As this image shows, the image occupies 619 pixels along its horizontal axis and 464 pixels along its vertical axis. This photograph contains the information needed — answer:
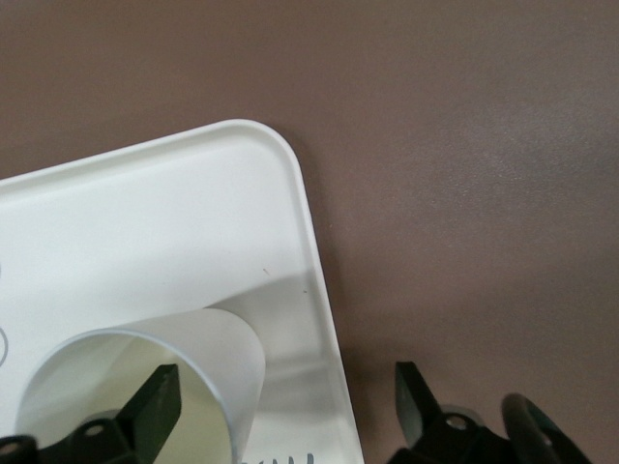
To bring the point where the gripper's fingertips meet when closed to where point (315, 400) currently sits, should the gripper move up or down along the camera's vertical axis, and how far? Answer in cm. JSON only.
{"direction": "down", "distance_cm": 2.8}

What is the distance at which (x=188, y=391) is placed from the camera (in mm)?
202

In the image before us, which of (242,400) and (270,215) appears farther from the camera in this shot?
(270,215)

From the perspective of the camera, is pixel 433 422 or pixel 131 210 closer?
pixel 433 422

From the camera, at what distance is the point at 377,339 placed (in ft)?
0.640

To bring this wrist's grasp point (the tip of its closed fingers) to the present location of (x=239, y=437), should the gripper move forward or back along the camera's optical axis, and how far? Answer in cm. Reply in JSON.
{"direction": "back", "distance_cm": 3.2}

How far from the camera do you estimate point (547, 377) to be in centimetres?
18.6

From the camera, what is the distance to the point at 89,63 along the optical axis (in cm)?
21.0

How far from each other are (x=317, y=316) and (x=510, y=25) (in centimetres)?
17.7

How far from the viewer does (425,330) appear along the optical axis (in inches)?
7.57

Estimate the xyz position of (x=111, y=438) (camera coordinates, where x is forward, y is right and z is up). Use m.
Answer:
(0.101, -0.054, -0.056)

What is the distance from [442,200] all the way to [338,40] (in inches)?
3.94

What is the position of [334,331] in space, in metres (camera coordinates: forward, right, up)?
(0.190, 0.011, -0.050)

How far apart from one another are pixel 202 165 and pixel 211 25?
7.7 centimetres

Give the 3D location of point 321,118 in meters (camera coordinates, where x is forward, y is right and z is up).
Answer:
(0.197, 0.005, 0.061)

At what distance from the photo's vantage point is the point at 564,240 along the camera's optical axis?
0.605ft

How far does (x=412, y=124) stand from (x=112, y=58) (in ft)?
0.557

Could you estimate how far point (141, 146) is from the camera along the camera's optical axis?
0.646 feet

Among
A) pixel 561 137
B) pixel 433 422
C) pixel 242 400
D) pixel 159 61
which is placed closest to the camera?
pixel 433 422

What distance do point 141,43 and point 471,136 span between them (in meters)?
0.186

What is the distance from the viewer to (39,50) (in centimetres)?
21.3

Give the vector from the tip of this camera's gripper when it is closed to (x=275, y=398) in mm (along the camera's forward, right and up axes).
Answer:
(35, -9, -28)

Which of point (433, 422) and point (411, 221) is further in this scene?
point (411, 221)

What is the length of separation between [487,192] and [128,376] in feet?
0.647

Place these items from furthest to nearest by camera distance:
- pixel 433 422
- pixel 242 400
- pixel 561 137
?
pixel 561 137, pixel 242 400, pixel 433 422

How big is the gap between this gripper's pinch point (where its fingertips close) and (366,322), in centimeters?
5.2

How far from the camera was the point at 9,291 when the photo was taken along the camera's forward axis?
216 mm
